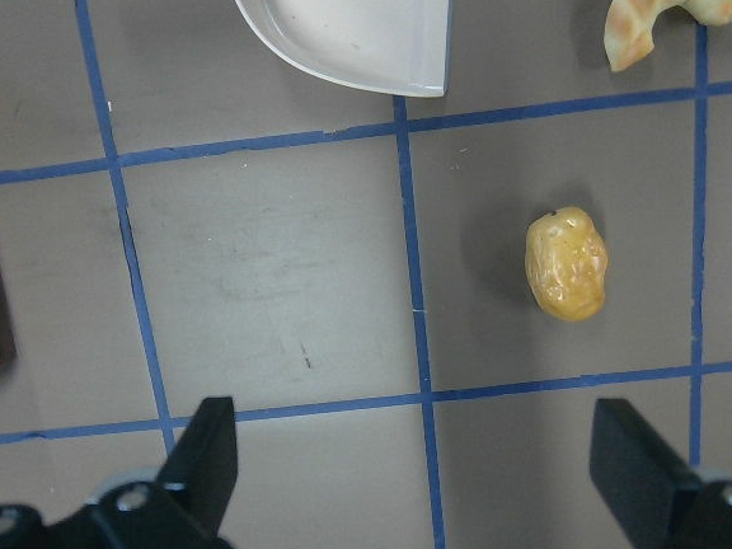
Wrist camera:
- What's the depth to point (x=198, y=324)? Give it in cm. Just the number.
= 50.5
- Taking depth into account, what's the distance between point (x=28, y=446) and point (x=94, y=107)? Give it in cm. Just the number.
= 30.1
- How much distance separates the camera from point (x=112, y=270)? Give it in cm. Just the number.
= 49.7
